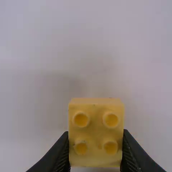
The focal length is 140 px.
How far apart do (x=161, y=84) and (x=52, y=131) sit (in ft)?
0.351

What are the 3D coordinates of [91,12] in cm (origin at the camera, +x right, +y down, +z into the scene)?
(0.4, -6.0, 11.4)

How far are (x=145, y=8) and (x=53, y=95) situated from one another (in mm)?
106

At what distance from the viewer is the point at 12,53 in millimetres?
126

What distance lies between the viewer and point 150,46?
0.114 m

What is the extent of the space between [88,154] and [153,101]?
0.246 feet

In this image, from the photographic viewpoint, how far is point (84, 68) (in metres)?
0.122

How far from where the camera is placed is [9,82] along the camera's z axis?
0.130 meters

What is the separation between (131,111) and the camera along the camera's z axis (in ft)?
0.404

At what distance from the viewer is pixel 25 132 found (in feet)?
0.445

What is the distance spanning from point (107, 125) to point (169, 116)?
0.077 metres

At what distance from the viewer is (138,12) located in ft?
0.364

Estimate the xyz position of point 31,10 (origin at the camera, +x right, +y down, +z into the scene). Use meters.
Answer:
(-0.045, -0.062, 0.119)

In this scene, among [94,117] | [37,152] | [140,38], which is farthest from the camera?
[37,152]

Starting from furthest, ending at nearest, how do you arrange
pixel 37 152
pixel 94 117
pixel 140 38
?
pixel 37 152
pixel 140 38
pixel 94 117

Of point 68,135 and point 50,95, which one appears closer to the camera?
point 68,135

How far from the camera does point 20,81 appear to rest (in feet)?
0.421

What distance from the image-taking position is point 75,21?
0.383 ft

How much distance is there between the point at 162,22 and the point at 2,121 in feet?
0.547

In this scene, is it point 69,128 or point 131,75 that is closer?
point 69,128

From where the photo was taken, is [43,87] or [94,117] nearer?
[94,117]

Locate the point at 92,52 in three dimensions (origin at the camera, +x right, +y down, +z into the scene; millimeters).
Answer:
(6, -29, 119)

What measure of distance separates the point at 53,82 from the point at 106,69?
0.157ft
